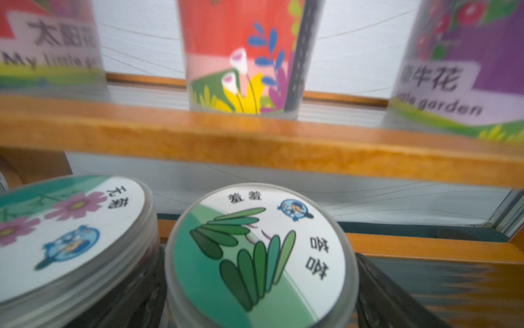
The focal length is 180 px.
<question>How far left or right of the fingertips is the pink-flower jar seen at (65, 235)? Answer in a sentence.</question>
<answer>To be in line with the pink-flower jar seen at (65, 235), the fingertips should slide 79 mm to the left.</answer>
